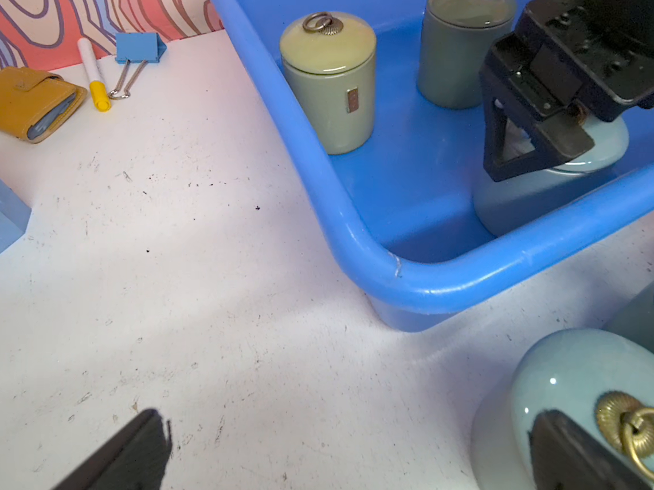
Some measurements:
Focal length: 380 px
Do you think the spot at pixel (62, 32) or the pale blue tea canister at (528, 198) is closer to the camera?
The pale blue tea canister at (528, 198)
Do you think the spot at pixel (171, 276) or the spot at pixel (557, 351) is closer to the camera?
The spot at pixel (557, 351)
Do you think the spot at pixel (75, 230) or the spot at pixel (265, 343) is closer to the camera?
The spot at pixel (265, 343)
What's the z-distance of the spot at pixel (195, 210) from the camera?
0.338 m
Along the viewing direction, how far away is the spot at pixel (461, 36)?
0.318 m
